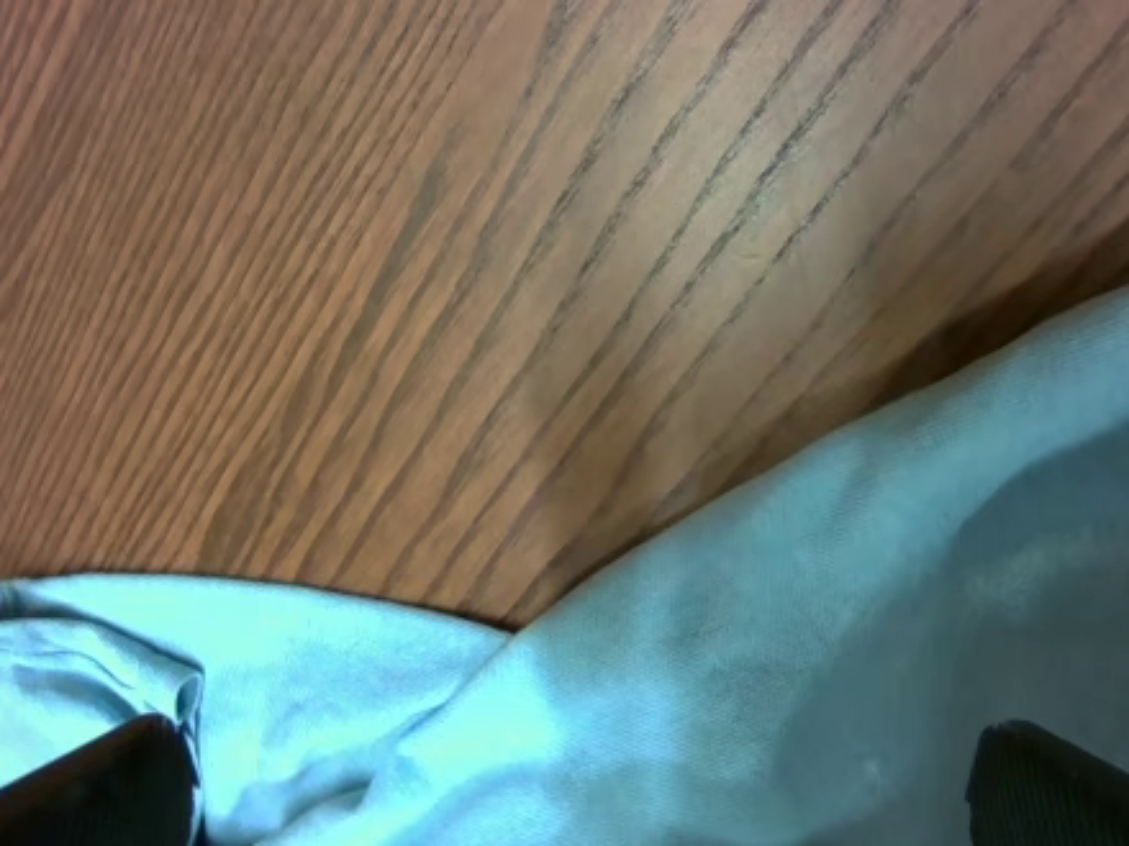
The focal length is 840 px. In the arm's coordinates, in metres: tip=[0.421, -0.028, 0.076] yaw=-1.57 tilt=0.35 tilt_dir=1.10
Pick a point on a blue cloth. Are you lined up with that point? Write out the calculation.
Blue cloth: at (1081, 549)
Spot straight below the gripper: (700, 540)
Offset right in the picture ≈ 0.065 m
Offset up in the picture ≈ 0.008 m
Picture right, in the arm's axes = (cos(yaw), sin(yaw)) = (cos(-1.57), sin(-1.57)) = (0.001, -1.000)
Picture up, in the arm's axes = (-sin(yaw), cos(yaw)) = (1.000, 0.001)
Move = offset right × picture right + offset up × picture up = 0.065 × (0.001, -1.000) + 0.008 × (1.000, 0.001) = (0.008, -0.065) m
Target = tip + move = (0.421, -0.028) + (0.008, -0.065) = (0.429, -0.093) m
Distance to move = √(0.008² + (-0.065)²) = 0.065 m
Lined up (within 0.02 m)? 0.065 ≥ 0.02, so no
